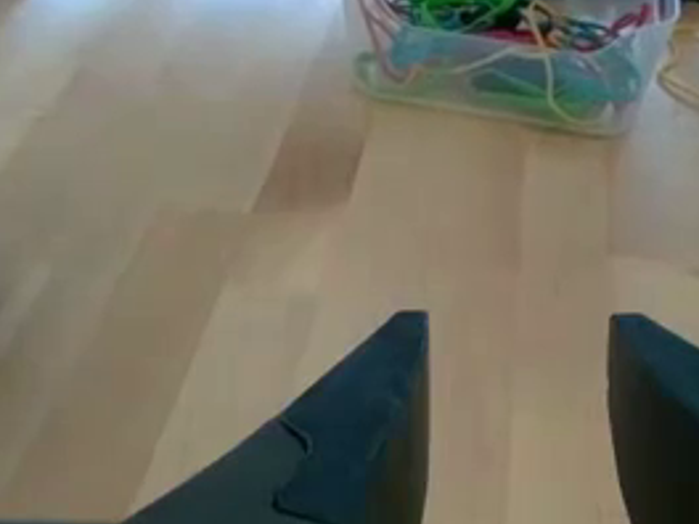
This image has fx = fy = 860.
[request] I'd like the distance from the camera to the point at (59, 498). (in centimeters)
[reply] 33.8
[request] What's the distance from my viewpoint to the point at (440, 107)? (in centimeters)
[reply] 52.6
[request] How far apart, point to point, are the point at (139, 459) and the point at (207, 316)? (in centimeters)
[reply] 7.7
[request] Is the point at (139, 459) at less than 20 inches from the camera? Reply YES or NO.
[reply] YES
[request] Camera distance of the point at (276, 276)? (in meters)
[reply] 0.423
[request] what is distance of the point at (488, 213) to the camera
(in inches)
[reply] 18.1
